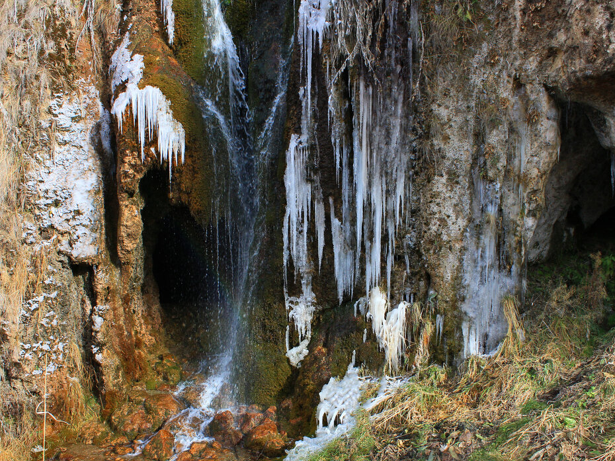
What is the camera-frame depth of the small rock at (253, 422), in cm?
521.5
